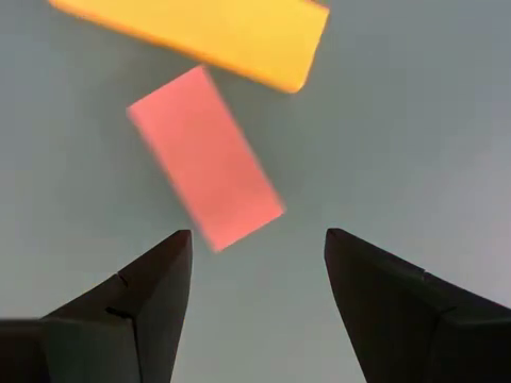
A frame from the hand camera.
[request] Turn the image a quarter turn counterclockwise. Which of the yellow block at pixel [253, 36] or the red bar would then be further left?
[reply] the yellow block
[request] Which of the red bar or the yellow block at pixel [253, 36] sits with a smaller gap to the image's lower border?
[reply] the red bar
